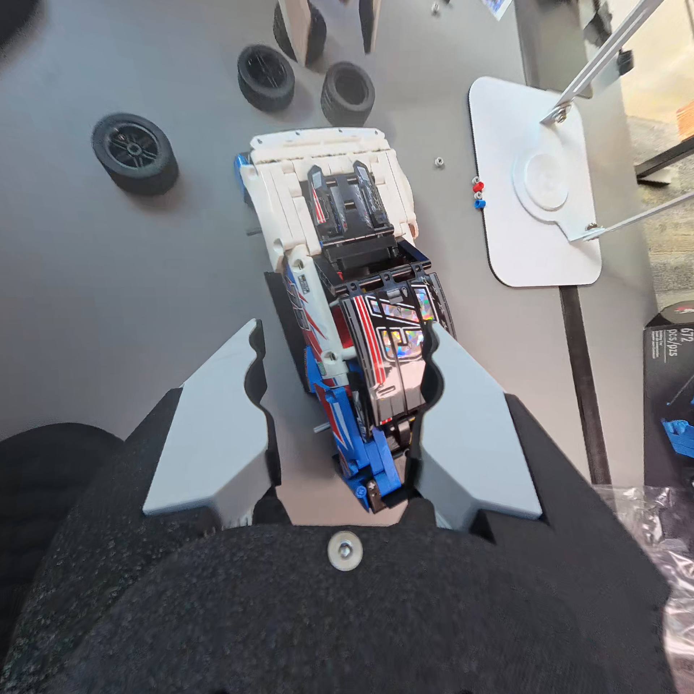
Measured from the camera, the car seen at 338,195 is 19.5cm away.
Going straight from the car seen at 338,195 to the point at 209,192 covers 10.1cm.
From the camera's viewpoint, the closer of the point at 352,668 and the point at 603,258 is the point at 352,668.
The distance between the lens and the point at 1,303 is 17.6cm.
